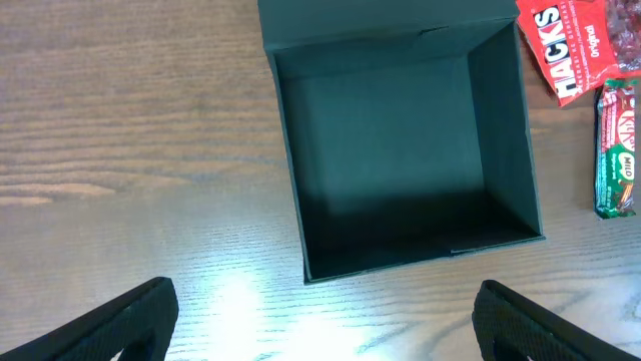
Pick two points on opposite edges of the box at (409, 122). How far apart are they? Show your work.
Actual size ≈ 21.2 cm
Edges: (286, 141), (526, 106)
Apparent size = √((526 − 286)² + (141 − 106)²) = 243 px
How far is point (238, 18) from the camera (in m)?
0.317
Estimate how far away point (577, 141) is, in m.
0.345
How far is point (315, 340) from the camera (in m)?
0.339
